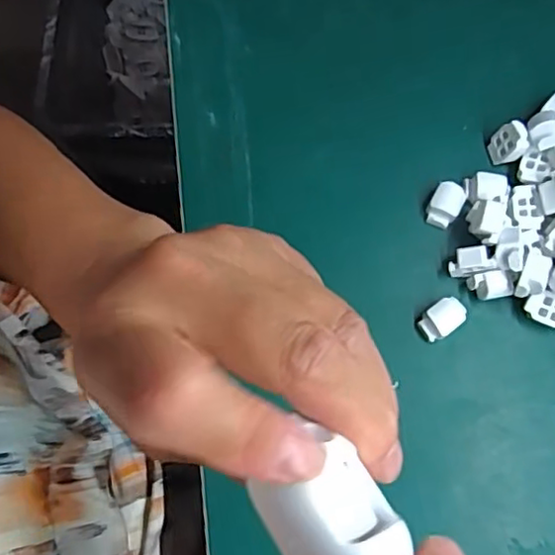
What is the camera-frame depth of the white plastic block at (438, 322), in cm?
35.4
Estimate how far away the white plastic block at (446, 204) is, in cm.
37.0
